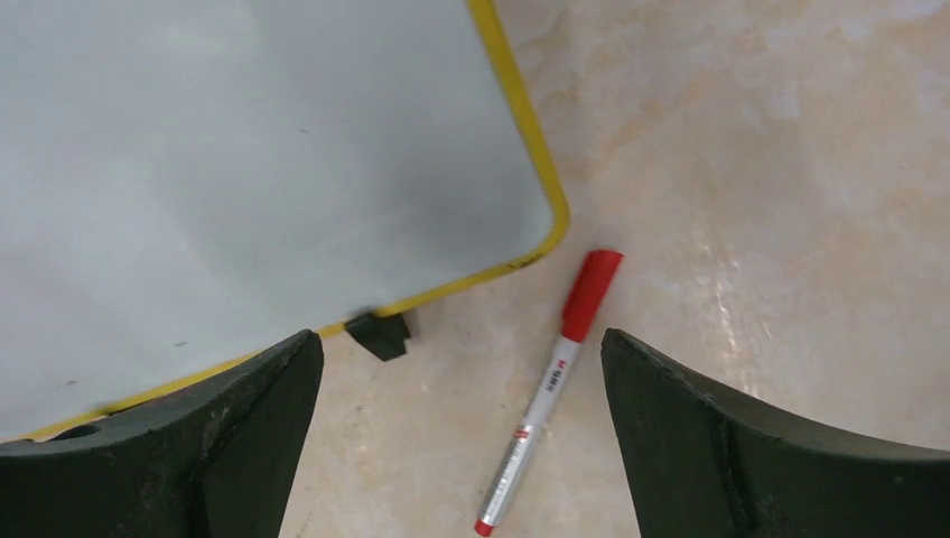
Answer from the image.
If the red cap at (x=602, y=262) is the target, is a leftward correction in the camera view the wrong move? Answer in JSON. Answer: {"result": "yes"}
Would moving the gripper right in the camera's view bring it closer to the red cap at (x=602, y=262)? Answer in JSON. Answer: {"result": "yes"}
